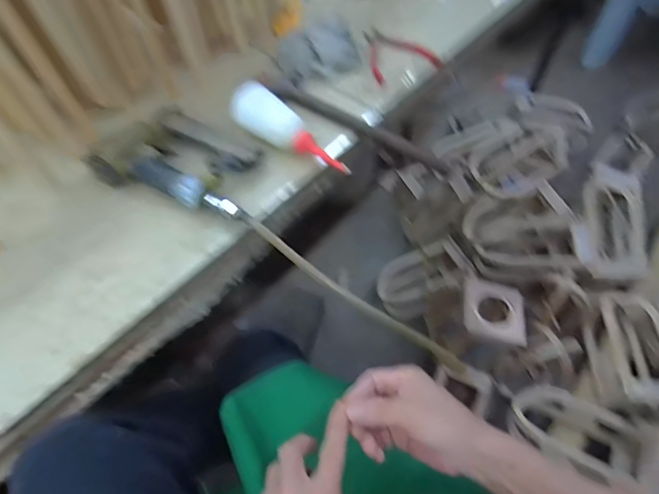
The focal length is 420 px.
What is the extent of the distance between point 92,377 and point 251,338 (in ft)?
0.66

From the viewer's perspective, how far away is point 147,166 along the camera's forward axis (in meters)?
0.53

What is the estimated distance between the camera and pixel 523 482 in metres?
0.33

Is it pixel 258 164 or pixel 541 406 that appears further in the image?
pixel 541 406

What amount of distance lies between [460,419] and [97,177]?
20.97 inches

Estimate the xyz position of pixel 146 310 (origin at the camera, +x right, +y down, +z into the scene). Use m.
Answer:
(-0.209, 0.073, 0.475)

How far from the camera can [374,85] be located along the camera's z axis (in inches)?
26.02

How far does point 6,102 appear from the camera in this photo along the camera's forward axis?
1.715ft

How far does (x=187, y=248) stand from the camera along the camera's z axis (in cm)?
50.2

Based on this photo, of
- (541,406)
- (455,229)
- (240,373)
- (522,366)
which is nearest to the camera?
(240,373)

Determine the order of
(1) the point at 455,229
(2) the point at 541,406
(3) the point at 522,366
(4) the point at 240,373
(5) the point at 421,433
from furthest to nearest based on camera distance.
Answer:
(1) the point at 455,229 → (3) the point at 522,366 → (2) the point at 541,406 → (4) the point at 240,373 → (5) the point at 421,433

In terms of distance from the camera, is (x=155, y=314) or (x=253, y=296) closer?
(x=155, y=314)

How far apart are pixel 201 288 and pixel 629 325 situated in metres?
1.00

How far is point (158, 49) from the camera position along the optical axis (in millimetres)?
594

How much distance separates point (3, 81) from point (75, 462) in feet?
1.49

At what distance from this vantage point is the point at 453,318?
42.15 inches

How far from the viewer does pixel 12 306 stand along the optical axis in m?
0.47

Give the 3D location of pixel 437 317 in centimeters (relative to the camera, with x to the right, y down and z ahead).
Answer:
(28.3, 18.7, 109.7)

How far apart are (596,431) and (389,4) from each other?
976 mm

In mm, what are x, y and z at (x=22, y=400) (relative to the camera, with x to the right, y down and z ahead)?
(-310, 155, 420)

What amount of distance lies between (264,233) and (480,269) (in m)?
0.75

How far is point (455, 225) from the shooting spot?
122.6 centimetres

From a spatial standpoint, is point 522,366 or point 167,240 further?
point 522,366
